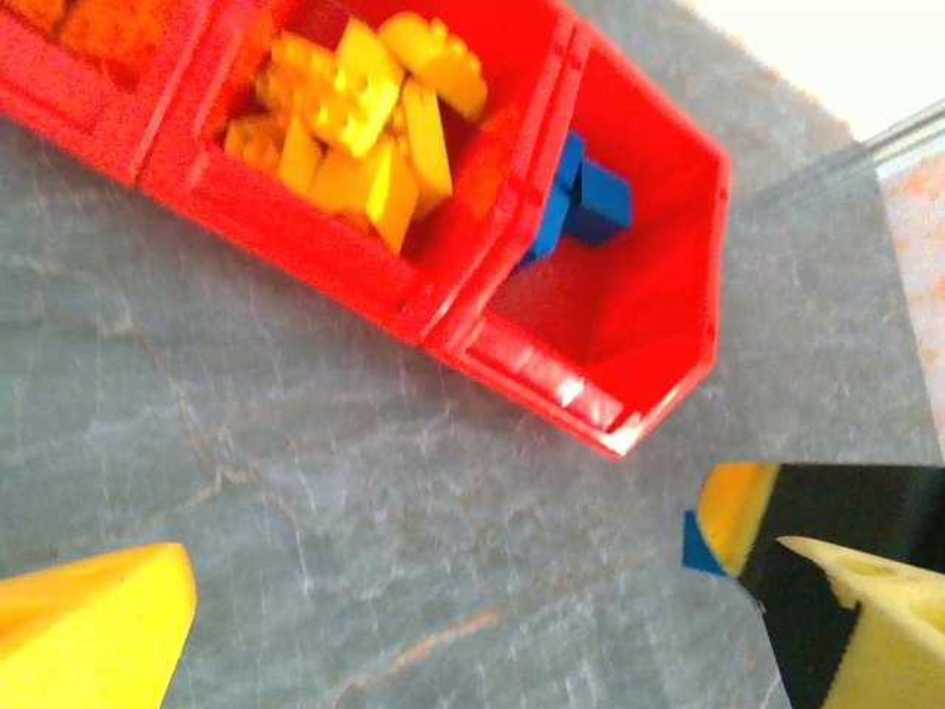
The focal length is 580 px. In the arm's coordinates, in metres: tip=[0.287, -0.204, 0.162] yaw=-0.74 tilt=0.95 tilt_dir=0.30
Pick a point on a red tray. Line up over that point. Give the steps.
Red tray: at (107, 124)
Where the gripper would land: (242, 561)
Offset right in the image ≈ -0.069 m
Offset up in the image ≈ 0.138 m
Image right, in the arm's axes = (cos(yaw), sin(yaw)) = (cos(-0.74), sin(-0.74)) = (0.738, -0.674)
Image up, in the arm's axes = (-sin(yaw), cos(yaw)) = (0.674, 0.738)
Move = offset right * image right + offset up * image up = -0.069 * (0.738, -0.674) + 0.138 * (0.674, 0.738) = (0.042, 0.148) m
Target = tip + move = (0.287, -0.204) + (0.042, 0.148) = (0.329, -0.056) m
Length of the move = sqrt(0.042^2 + 0.148^2) = 0.154 m
Already lined up (within 0.02 m)? 0.154 >= 0.02, so no
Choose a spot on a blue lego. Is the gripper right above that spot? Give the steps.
Blue lego: at (598, 214)
Where the gripper would land: (242, 561)
Offset right in the image ≈ 0.165 m
Offset up in the image ≈ 0.182 m
Image right, in the arm's axes = (cos(yaw), sin(yaw)) = (cos(-0.74), sin(-0.74)) = (0.738, -0.674)
Image up, in the arm's axes = (-sin(yaw), cos(yaw)) = (0.674, 0.738)
Move = offset right * image right + offset up * image up = 0.165 * (0.738, -0.674) + 0.182 * (0.674, 0.738) = (0.244, 0.023) m
Target = tip + move = (0.287, -0.204) + (0.244, 0.023) = (0.531, -0.181) m
Length of the move = sqrt(0.244^2 + 0.023^2) = 0.245 m
Lined up (within 0.02 m)? 0.245 >= 0.02, so no
